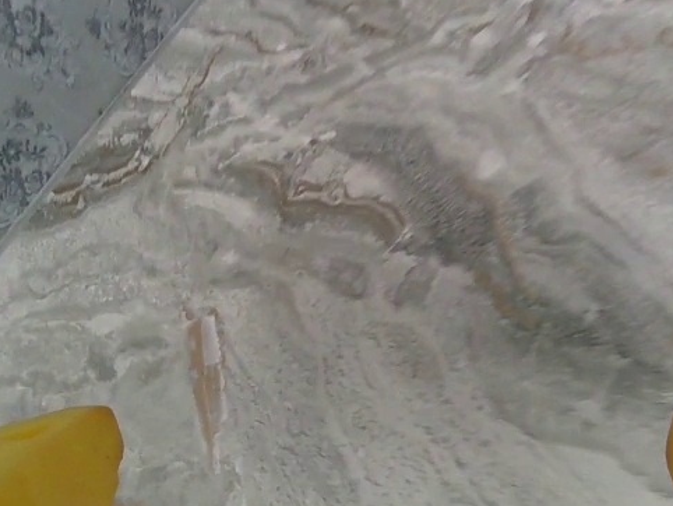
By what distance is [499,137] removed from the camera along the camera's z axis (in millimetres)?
229

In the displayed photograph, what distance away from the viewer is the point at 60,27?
0.299 meters

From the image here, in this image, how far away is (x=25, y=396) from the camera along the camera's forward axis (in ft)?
0.719

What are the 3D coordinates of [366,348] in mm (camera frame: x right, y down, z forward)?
(11, 35, 201)

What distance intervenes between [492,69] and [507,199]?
0.070 metres

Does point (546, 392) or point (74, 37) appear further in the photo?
point (74, 37)

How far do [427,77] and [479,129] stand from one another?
38 millimetres

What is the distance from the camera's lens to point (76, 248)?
0.802ft

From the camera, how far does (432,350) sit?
19.6 centimetres

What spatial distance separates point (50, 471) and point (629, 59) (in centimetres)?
25.9

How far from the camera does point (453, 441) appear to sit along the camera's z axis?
18.2cm

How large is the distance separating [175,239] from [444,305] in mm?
116

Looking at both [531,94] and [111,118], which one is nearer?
[531,94]

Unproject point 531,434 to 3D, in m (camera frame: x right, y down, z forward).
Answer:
(0.065, 0.060, 0.178)

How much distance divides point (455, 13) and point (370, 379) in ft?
0.603

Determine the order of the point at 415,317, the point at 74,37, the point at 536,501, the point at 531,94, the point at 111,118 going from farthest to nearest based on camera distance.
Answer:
the point at 74,37, the point at 111,118, the point at 531,94, the point at 415,317, the point at 536,501

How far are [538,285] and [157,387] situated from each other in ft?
0.480

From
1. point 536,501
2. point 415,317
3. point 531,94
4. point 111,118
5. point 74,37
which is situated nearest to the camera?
point 536,501

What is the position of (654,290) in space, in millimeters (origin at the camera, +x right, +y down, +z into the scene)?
(115, 14, 190)

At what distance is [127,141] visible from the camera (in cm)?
26.6

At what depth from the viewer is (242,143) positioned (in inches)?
9.96

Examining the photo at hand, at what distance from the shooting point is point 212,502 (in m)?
0.189

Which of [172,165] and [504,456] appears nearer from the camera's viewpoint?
[504,456]
